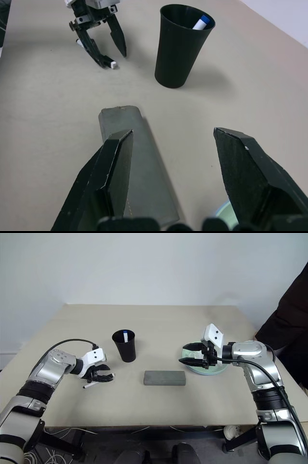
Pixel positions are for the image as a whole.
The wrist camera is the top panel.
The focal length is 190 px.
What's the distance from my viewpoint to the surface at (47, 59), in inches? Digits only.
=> 13.2
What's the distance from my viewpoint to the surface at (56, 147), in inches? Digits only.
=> 9.2
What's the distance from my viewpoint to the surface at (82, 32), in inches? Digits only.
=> 12.6
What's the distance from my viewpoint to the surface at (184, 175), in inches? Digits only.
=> 9.0
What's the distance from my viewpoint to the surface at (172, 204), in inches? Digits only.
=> 7.7
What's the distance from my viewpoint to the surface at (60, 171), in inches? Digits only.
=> 8.6
